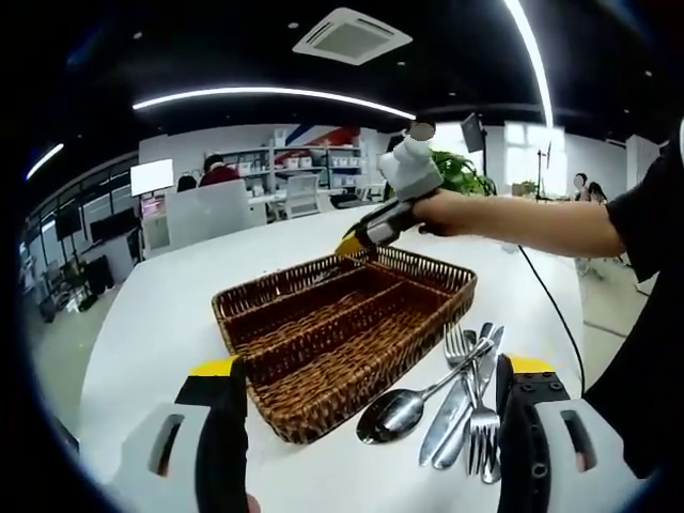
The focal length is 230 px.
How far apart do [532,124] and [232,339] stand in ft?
17.998

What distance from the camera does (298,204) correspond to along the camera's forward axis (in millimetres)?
2551

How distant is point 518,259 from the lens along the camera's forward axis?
1.666ft

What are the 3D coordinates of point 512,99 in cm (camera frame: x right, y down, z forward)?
(269.6, -295.7, 260.1)

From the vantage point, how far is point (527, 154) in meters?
3.352

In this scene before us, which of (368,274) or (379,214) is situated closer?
(379,214)

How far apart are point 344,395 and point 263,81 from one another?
387.0cm

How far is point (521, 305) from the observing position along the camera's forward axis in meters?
0.319

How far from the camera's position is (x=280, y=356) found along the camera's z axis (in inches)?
8.17

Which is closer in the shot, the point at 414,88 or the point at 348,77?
the point at 348,77

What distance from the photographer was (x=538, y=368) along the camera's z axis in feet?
0.237

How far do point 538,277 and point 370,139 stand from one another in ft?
18.346

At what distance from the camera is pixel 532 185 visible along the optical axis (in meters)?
2.794

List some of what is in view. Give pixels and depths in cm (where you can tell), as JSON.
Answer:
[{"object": "white table", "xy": [150, 310]}, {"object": "wicker tray", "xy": [342, 326], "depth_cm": 25.8}, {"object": "black cable", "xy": [557, 309]}, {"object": "green plant", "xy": [460, 171], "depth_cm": 61.7}]

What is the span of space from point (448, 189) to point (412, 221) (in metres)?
0.467

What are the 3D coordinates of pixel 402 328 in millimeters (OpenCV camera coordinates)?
(51, 87, 288)

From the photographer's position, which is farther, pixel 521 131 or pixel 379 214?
pixel 521 131

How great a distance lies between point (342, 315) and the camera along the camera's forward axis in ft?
0.838
